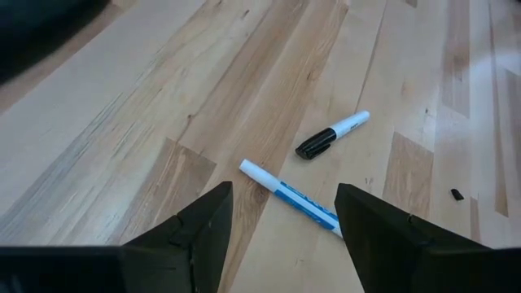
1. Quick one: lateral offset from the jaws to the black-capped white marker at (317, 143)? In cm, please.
3.3 right
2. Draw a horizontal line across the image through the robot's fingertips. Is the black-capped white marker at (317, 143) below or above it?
above
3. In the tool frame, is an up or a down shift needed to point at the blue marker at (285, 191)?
down
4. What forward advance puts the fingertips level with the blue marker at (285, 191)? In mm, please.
67
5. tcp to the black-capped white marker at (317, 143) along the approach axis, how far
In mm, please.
101
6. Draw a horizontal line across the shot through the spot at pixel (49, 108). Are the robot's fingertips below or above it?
below
